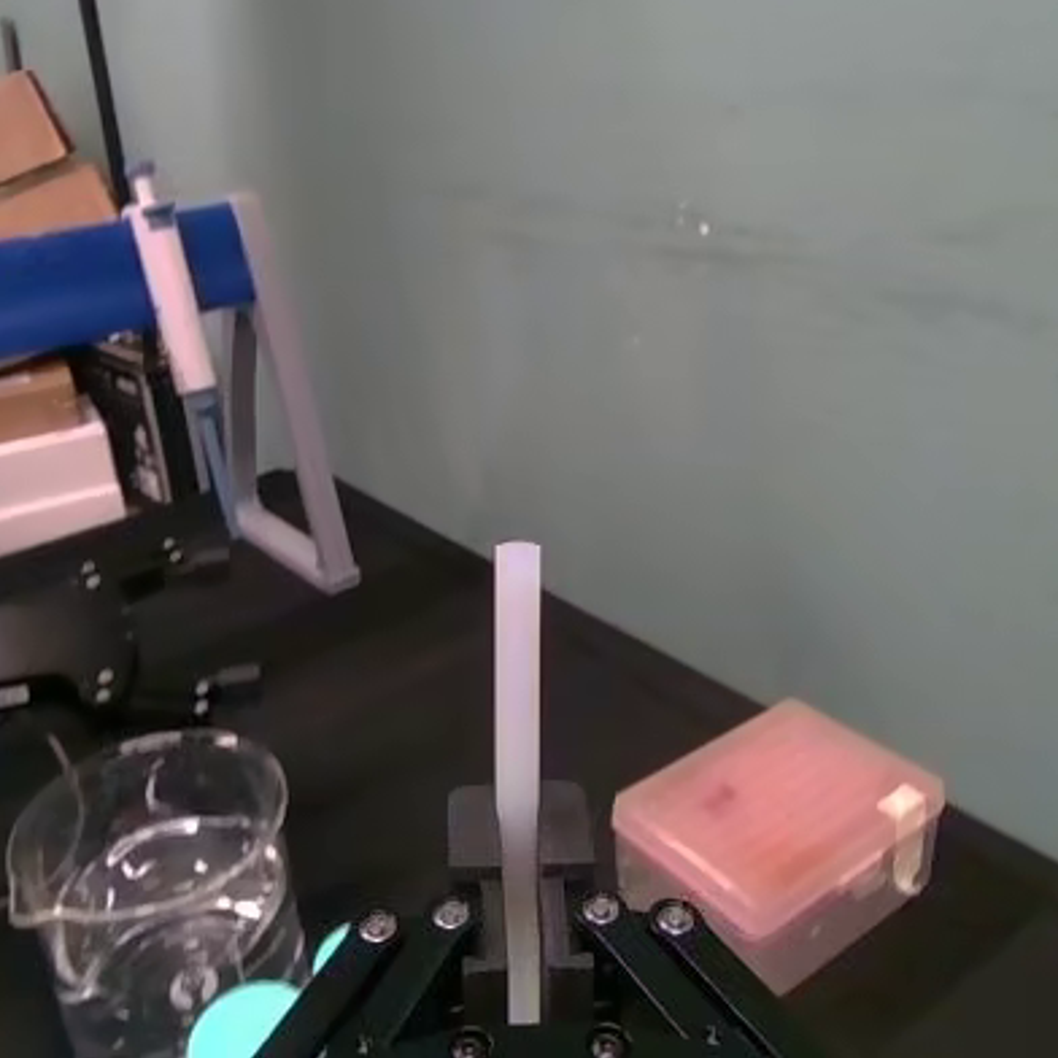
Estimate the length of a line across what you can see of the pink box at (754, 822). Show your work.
True span ≈ 10.9 cm
Edge pixels: (666, 769), (897, 908)
Apparent span = √((897 − 666)² + (908 − 769)²) = 270 px
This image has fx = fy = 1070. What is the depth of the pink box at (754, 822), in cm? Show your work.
Depth = focal length × true span ÷ apparent span = 1070 × 10.9 ÷ 270 = 43.2 cm
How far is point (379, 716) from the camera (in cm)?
61.1
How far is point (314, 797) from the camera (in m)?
0.550
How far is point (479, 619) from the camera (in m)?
0.702
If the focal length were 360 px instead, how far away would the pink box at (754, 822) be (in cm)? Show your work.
Depth = focal length × true span ÷ apparent span = 360 × 10.9 ÷ 270 = 14.5 cm
